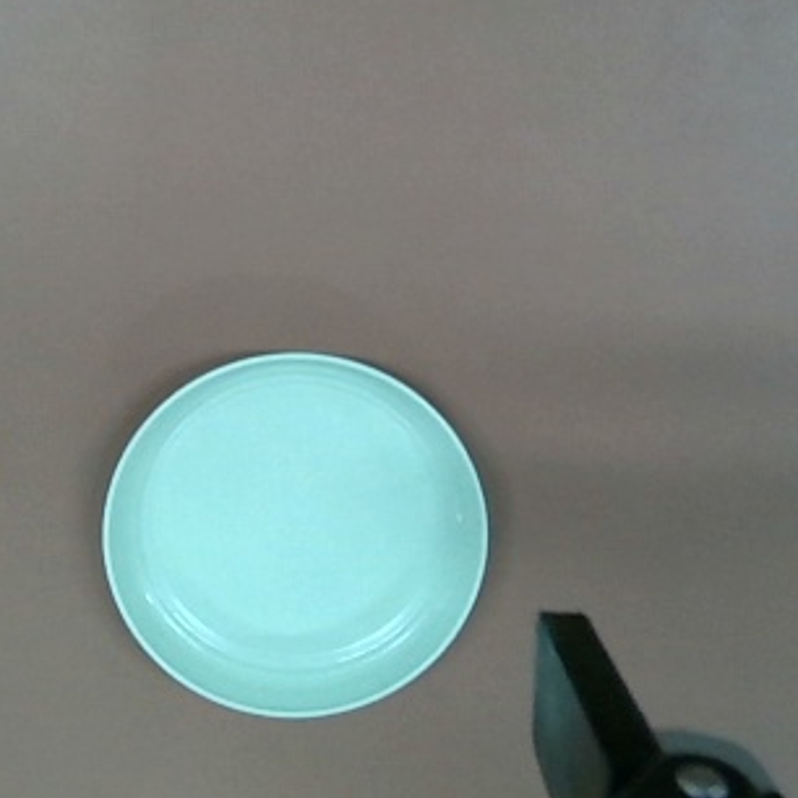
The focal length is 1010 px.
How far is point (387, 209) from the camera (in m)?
0.52
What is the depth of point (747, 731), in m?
0.56
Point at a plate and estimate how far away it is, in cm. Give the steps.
Pixel: (295, 525)
Edge pixels: (105, 534), (486, 534)
Apparent size = 486 − 105 = 381 px
True size ≈ 19.7 cm
Distance from the camera = focal length × true size ÷ apparent size = 1010 × 19.7 ÷ 381 = 52.2 cm
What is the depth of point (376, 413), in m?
0.53
